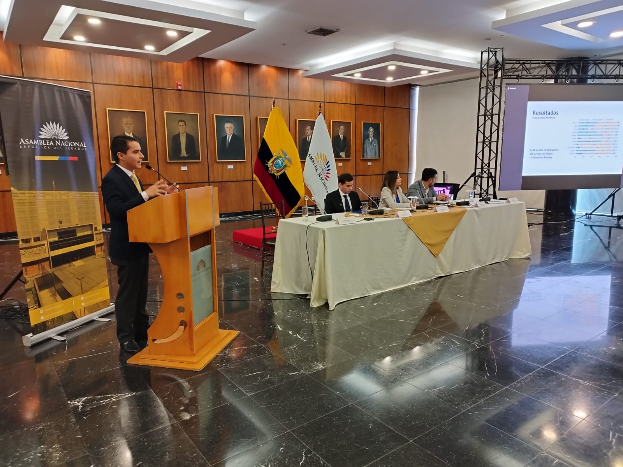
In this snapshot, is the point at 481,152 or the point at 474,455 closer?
the point at 474,455

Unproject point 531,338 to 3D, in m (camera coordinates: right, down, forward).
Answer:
(1.70, 0.81, 3.20)

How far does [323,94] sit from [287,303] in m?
7.71

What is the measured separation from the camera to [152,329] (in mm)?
2828

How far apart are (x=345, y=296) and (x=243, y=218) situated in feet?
19.7

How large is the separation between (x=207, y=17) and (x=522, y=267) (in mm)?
5129

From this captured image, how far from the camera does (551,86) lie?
7297 mm

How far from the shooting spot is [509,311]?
12.4ft

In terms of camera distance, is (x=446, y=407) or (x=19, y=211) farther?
(x=19, y=211)

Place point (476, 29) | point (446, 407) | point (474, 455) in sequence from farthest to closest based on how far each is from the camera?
point (476, 29) → point (446, 407) → point (474, 455)

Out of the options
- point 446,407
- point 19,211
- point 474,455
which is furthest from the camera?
point 19,211

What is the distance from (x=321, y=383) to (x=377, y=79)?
28.4ft

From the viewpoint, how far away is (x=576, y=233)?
7547 millimetres

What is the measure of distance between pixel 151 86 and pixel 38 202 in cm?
583

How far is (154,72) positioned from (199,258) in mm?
6731

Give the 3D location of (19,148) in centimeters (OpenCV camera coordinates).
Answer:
(-211, -62, 300)

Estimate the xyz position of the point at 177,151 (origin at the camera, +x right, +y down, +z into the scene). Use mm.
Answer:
(-2785, -1702, 8609)

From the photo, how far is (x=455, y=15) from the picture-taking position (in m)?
6.11

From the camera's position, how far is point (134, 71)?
26.2 feet

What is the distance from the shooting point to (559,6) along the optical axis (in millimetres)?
5320

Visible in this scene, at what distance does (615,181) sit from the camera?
7.75 m

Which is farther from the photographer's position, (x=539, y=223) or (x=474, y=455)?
(x=539, y=223)

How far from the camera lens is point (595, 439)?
2.02 metres
